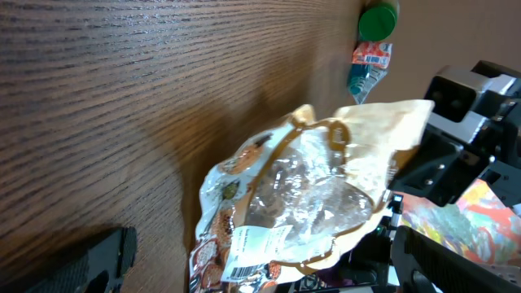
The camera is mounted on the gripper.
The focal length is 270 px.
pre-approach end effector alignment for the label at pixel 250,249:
left by 5 millimeters; down by 49 millimeters
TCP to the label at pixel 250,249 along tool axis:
41 millimeters
